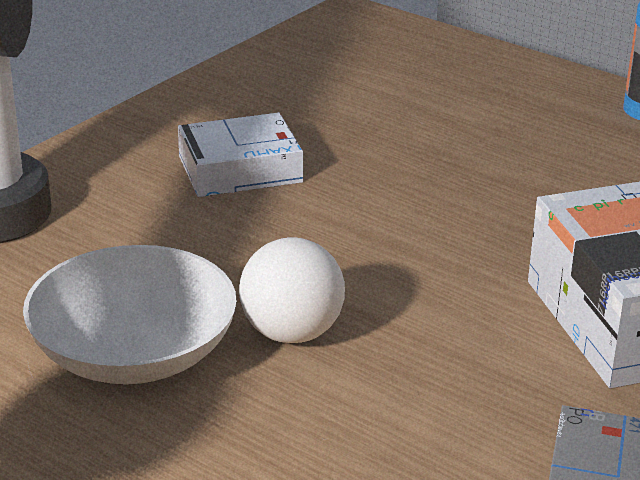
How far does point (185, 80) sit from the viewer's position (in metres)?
1.221

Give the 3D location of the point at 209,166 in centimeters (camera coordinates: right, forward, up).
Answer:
(-8.2, 104.1, 5.4)

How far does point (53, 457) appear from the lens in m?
0.805

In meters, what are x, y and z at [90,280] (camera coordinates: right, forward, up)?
(-0.149, 0.919, -0.026)

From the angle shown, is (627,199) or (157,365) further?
(627,199)

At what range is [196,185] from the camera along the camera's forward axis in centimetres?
105.0

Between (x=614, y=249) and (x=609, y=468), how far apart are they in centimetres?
16.3

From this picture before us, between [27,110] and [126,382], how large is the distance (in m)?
2.144

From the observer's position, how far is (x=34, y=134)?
2.806m

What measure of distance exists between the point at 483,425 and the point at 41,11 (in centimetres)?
268.3

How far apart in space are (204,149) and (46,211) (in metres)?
0.127

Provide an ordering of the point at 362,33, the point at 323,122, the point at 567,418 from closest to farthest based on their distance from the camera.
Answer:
the point at 567,418
the point at 323,122
the point at 362,33

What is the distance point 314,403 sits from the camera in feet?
2.785

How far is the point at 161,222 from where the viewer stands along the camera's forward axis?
3.354 feet

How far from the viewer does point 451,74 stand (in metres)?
1.238

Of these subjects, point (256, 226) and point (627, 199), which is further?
point (256, 226)

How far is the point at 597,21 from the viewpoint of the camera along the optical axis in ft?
4.796
